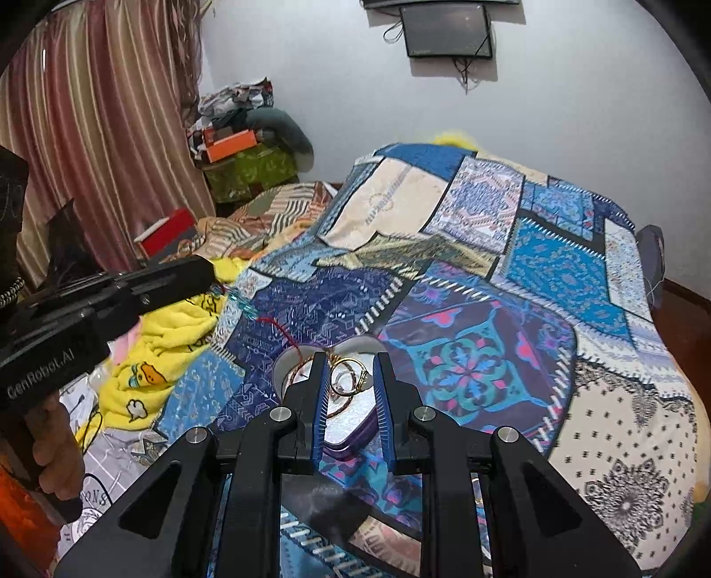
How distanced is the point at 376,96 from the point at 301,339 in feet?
4.551

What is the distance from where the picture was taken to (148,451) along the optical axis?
292 mm

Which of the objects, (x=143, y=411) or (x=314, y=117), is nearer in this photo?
(x=143, y=411)

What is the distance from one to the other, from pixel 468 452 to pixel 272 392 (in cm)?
21.2

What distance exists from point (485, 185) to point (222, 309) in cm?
60.0

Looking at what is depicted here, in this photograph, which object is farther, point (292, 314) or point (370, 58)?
point (370, 58)

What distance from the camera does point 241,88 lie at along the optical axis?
1.172 metres

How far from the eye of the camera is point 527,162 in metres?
0.985

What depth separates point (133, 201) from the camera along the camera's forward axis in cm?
124.9

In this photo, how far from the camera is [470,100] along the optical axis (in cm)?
93.4

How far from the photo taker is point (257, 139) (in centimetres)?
129.8

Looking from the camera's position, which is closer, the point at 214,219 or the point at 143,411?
the point at 143,411

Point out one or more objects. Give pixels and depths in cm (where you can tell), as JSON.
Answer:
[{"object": "gold ring", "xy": [351, 378]}, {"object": "orange box", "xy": [231, 145], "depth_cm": 122.2}, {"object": "patchwork bedspread", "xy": [510, 289], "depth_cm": 29.5}, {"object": "striped curtain", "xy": [102, 134]}, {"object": "heart-shaped purple jewelry box", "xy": [356, 438], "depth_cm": 17.4}]

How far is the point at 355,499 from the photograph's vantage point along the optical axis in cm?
15.6

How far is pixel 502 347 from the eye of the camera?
0.215 metres

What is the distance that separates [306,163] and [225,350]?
1.607m

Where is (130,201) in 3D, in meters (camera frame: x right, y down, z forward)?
(-1.331, -0.569, 1.232)

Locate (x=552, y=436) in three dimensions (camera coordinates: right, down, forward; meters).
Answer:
(0.170, 0.117, 0.156)
